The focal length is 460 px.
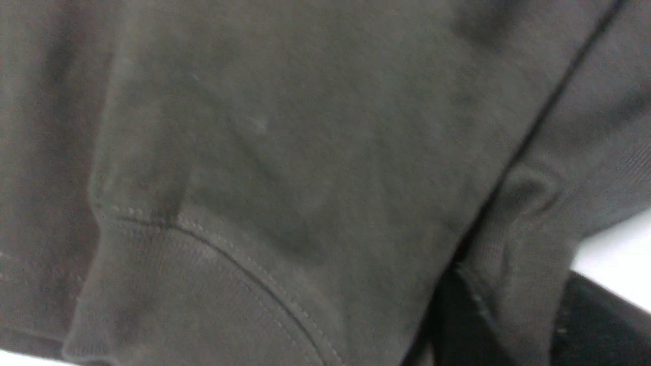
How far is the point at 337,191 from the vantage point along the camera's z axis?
13.2cm

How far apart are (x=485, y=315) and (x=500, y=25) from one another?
0.077m

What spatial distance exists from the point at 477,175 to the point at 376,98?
3.5cm

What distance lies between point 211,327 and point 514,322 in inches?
3.37

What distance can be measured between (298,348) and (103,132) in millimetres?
91

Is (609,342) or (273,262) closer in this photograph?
(609,342)

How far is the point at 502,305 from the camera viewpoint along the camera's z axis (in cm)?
11.5

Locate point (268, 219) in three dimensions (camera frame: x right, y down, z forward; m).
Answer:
(-0.017, 0.009, 0.136)

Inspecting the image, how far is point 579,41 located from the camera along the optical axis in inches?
4.75

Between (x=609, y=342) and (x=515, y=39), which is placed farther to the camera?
(x=515, y=39)

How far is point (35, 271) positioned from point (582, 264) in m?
0.173

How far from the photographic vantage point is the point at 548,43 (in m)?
0.122

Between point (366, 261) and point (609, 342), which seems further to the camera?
point (366, 261)

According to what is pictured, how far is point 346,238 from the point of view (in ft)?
0.433

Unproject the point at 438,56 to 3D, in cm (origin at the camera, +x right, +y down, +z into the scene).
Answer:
(3.1, -3.7, 12.7)

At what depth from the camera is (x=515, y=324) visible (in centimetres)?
11.3

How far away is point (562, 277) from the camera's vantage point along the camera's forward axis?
116 millimetres

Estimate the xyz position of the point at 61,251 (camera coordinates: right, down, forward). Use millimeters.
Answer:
(-92, 22, 160)

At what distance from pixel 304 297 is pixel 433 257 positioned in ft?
0.125

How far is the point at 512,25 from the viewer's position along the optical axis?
0.405ft

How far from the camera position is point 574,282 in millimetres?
106
